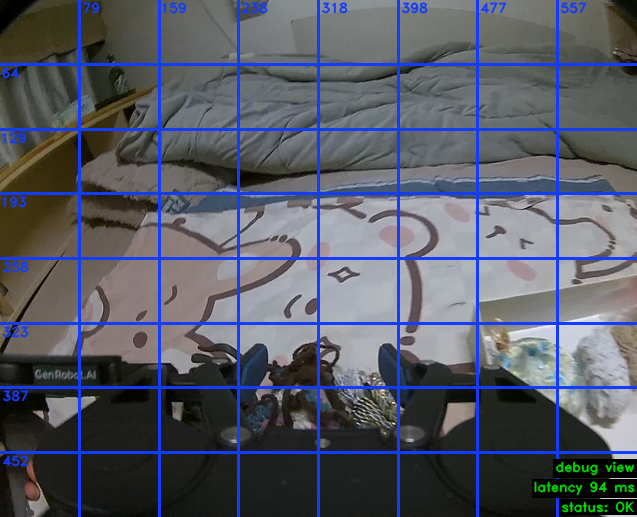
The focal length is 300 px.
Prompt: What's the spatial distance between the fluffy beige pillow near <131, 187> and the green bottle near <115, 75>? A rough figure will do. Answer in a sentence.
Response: A string stretched from the fluffy beige pillow near <131, 187> to the green bottle near <115, 75> would measure 83 centimetres.

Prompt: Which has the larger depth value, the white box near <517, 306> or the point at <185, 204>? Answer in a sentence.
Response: From the camera's viewpoint, the farther of the white box near <517, 306> and the point at <185, 204> is the point at <185, 204>.

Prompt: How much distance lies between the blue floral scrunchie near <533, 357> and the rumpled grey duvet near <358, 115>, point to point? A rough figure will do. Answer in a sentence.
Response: The blue floral scrunchie near <533, 357> and the rumpled grey duvet near <358, 115> are 58 centimetres apart.

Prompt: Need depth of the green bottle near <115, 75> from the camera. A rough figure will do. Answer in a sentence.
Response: The green bottle near <115, 75> lies at roughly 80 centimetres from the camera.

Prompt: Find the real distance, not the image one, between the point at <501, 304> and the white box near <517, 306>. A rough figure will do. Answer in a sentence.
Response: Measured point to point, the point at <501, 304> and the white box near <517, 306> are 2 centimetres apart.

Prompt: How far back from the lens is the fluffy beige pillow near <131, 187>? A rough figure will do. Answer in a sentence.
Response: The fluffy beige pillow near <131, 187> is at a depth of 55 centimetres.

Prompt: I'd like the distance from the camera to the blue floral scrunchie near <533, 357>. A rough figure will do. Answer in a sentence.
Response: The photo places the blue floral scrunchie near <533, 357> at a depth of 19 centimetres.

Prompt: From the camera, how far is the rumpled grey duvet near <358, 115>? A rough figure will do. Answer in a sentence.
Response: The distance between the lens and the rumpled grey duvet near <358, 115> is 58 centimetres.

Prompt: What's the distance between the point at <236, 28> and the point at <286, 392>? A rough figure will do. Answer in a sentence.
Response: The direct distance between the point at <236, 28> and the point at <286, 392> works out to 124 centimetres.

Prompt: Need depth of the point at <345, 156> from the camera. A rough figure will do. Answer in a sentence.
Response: The depth of the point at <345, 156> is 58 centimetres.

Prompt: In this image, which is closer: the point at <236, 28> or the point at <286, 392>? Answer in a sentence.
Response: Looking at the point at <236, 28> and the point at <286, 392>, what sits nearer the lens is the point at <286, 392>.

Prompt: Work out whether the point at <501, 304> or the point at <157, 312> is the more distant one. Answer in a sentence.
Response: Of the point at <501, 304> and the point at <157, 312>, the one farther from the camera is the point at <157, 312>.

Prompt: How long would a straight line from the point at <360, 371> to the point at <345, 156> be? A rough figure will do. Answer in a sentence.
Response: The real-world distance between the point at <360, 371> and the point at <345, 156> is approximately 48 centimetres.

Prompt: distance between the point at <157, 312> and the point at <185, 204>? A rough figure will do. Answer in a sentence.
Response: Going straight from the point at <157, 312> to the point at <185, 204> covers 28 centimetres.

